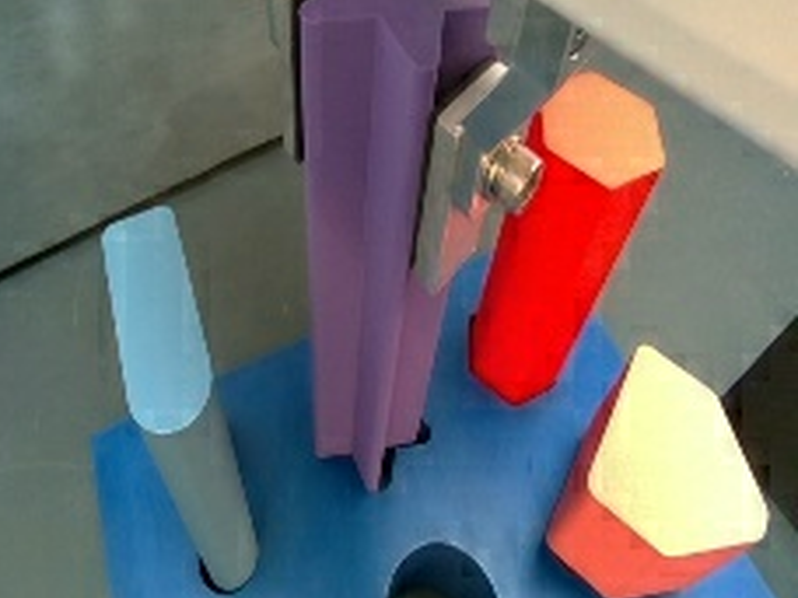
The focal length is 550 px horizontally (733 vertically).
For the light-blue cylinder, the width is 20 mm.
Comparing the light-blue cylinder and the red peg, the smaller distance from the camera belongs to the light-blue cylinder.
